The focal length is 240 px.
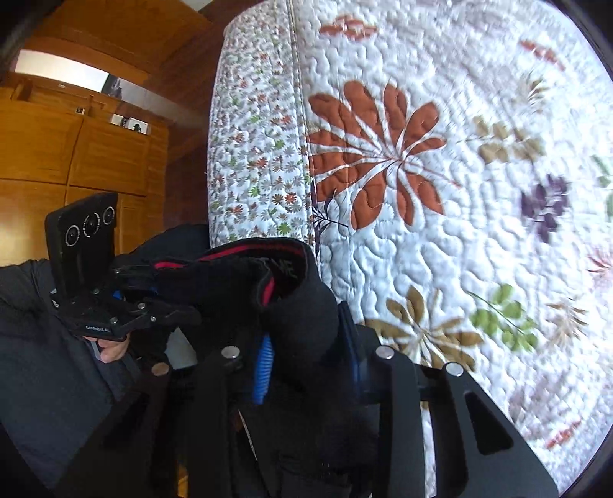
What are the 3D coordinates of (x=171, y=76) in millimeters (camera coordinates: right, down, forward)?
(-1004, -1277, 1144)

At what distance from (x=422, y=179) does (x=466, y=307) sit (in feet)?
0.425

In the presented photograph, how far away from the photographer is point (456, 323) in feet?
0.618

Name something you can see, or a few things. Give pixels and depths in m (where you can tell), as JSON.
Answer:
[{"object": "quilted bed", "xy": [440, 191], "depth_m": 0.186}, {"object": "black cloth", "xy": [299, 306]}]

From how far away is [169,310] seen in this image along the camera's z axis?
15.5 centimetres

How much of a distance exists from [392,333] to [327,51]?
0.336 meters

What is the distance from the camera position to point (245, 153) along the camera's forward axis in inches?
10.42

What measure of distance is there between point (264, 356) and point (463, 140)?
241 mm

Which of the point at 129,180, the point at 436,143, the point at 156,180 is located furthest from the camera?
the point at 156,180

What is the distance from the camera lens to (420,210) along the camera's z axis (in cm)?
19.4

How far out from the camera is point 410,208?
0.197m

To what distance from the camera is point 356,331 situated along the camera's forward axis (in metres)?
0.097

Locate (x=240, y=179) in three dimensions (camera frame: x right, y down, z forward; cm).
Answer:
(-8.3, -8.7, 27.0)

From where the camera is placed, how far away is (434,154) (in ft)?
0.608

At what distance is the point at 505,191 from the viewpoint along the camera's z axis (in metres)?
0.161

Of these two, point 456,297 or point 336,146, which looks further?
point 336,146

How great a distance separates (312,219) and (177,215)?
41.76 inches

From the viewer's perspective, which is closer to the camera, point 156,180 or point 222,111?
point 222,111
